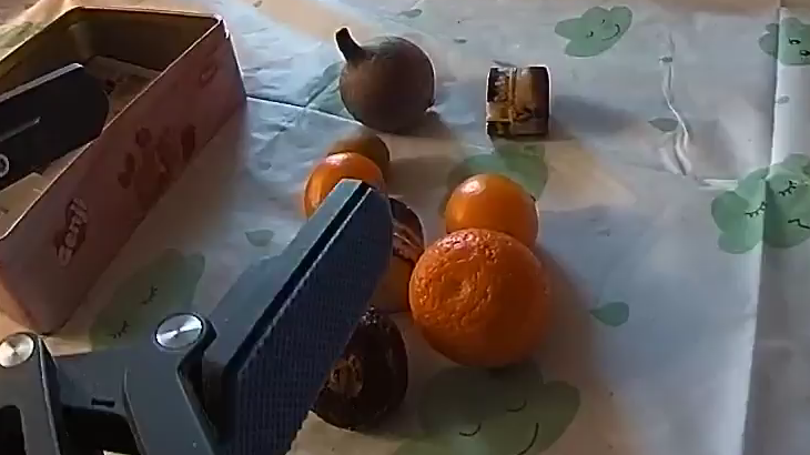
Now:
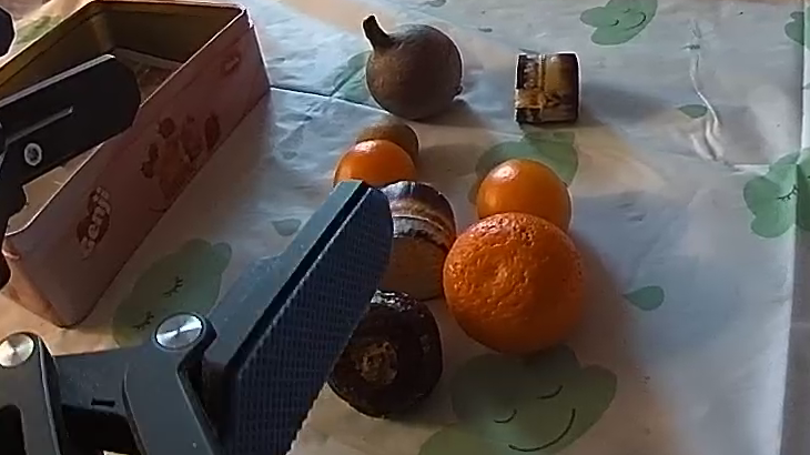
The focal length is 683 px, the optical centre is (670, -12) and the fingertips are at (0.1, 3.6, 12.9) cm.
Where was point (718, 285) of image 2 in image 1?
[684, 302]
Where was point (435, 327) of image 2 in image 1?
[401, 342]
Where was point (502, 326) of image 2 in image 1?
[466, 341]
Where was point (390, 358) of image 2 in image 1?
[356, 371]
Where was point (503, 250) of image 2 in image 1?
[467, 265]
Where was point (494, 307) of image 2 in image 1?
[458, 322]
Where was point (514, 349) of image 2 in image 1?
[480, 362]
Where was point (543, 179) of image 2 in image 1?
[509, 194]
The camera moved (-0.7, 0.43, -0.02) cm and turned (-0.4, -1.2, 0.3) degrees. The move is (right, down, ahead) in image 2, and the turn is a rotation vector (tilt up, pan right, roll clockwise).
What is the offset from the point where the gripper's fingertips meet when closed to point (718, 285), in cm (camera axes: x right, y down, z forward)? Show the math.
Match in image 1: (684, 302)
Lens distortion: too large to triangulate
Estimated depth ≈ 22.4 cm
Right of the camera ≈ 1.7 cm
Down from the camera ≈ 10.5 cm
From the fingertips = (right, down, depth) − fingertips = (1.7, 10.5, 22.4) − (0.1, 3.6, 12.9) = (1.6, 6.9, 9.5) cm
If I closed now, would that point be between the fingertips? no
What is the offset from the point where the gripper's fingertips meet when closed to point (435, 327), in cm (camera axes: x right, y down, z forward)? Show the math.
Match in image 1: (401, 342)
Lens distortion: too large to triangulate
Estimated depth ≈ 18.0 cm
Right of the camera ≈ -7.1 cm
Down from the camera ≈ 10.3 cm
From the fingertips = (right, down, depth) − fingertips = (-7.1, 10.3, 18.0) − (0.1, 3.6, 12.9) = (-7.2, 6.7, 5.1) cm
If I closed now, would that point be between the fingertips? no
